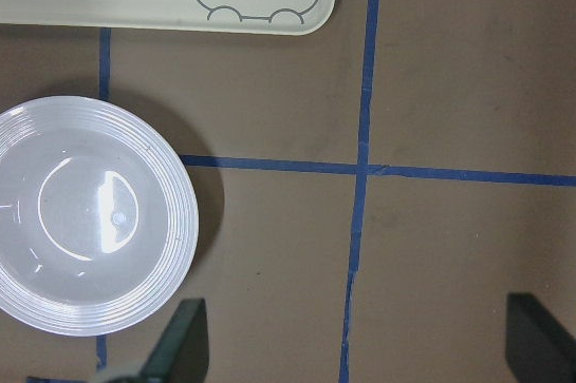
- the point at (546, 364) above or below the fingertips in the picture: Below
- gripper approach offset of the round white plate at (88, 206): 30.3cm
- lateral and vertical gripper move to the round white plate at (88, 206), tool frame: Left: 23.1cm, down: 4.9cm
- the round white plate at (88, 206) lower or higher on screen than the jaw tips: Higher
